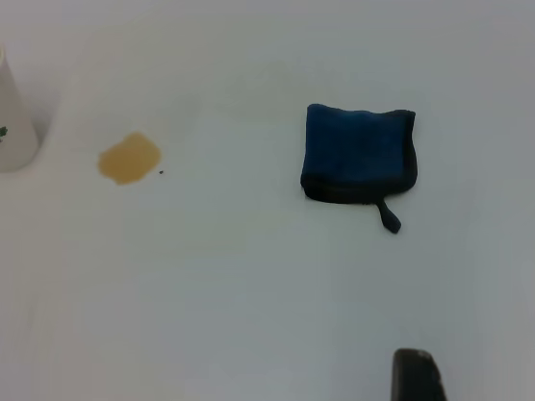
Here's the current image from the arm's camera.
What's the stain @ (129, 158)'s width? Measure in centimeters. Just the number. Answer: 6.0
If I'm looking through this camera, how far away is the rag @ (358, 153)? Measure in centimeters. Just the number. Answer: 58.2
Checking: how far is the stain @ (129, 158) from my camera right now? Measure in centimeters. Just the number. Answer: 60.5
